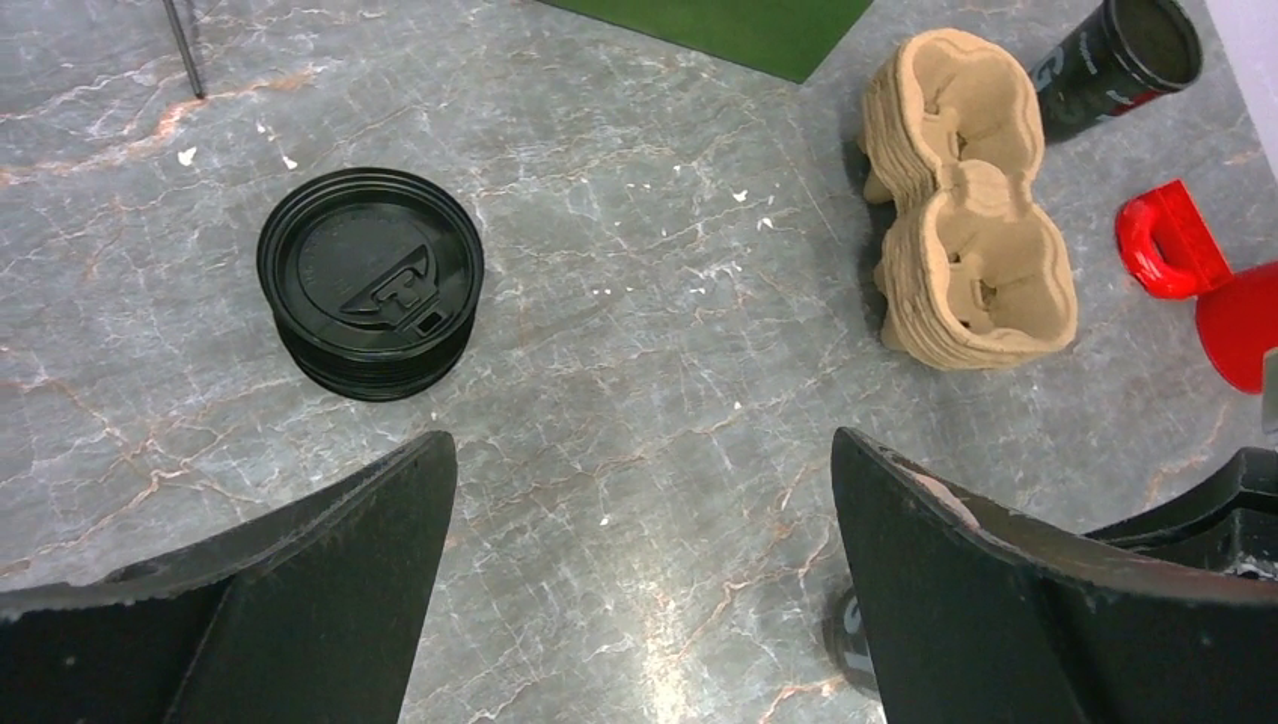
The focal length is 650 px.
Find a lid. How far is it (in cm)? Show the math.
Location: (369, 255)
Edge pixels: (336, 172), (419, 390)
Span in pixels = √((419 − 336)² + (390 − 172)²) = 233 px
Real span ≈ 10.4 cm
Distance from the camera = focal length × real span ÷ span in pixels = 650 × 10.4 ÷ 233 = 29.0 cm
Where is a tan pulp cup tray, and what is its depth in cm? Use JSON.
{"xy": [974, 279], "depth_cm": 42.7}
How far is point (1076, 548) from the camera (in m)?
0.08
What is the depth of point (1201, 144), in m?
0.62
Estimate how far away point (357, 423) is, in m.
0.33
